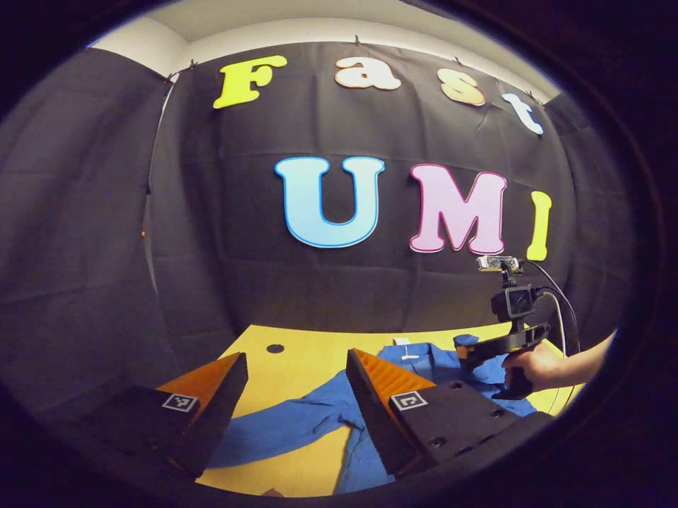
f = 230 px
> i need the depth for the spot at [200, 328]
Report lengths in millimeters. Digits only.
721
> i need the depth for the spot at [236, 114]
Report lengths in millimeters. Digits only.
578
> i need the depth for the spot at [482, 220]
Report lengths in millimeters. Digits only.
620
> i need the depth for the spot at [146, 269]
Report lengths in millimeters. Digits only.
578
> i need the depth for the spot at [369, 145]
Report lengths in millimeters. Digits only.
593
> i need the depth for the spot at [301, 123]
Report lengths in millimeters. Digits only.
583
